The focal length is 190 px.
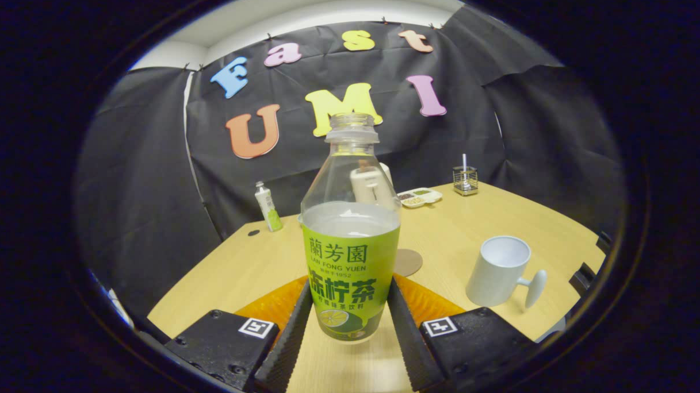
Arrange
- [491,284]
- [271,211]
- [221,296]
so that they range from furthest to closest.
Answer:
1. [271,211]
2. [221,296]
3. [491,284]

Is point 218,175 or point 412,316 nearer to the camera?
point 412,316

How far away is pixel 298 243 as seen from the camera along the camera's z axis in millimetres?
491

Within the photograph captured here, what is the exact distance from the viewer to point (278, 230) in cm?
63.2

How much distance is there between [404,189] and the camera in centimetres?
84.7

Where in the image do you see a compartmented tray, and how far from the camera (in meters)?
(420, 197), 0.624 meters

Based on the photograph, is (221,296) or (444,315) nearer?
(444,315)

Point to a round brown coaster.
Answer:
[408, 262]

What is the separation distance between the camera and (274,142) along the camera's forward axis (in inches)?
30.74

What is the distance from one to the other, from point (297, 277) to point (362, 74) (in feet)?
3.184

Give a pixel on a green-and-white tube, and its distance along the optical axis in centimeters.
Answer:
(268,206), 60.7 centimeters

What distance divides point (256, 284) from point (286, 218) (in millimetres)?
471

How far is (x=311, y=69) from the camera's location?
694 mm

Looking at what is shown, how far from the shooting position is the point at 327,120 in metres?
0.772

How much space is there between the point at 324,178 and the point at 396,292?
9.5 cm

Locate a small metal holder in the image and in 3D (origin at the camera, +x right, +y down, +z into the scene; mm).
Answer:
(465, 181), at (411, -67, 570)

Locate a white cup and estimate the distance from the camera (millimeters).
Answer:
[498, 271], 139 millimeters

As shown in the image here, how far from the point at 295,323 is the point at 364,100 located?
2.975 feet

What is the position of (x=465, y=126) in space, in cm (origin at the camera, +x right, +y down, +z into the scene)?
(59.4, -42.5, 75.8)

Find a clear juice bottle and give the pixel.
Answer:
(351, 269)

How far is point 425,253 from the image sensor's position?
13.09 inches

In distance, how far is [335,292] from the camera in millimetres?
91

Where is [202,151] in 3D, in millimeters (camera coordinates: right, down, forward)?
(-793, -291, 728)
